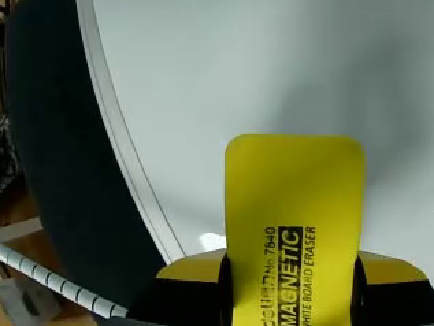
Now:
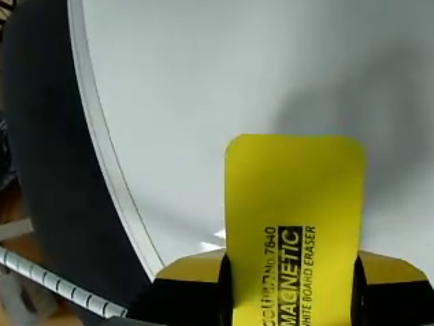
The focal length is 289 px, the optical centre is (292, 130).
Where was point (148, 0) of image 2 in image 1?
out of view
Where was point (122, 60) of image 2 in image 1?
[135, 42]
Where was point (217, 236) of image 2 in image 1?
hidden
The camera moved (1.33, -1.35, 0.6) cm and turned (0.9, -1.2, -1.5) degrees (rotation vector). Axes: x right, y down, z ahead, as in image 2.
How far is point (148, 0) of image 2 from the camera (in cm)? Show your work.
Same point in image 1: out of view, so can't triangulate
Estimated depth ≈ 17.3 cm
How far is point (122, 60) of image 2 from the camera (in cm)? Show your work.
Same point in image 1: (135, 42)
Lens distortion: too large to triangulate
Estimated depth ≈ 17.2 cm
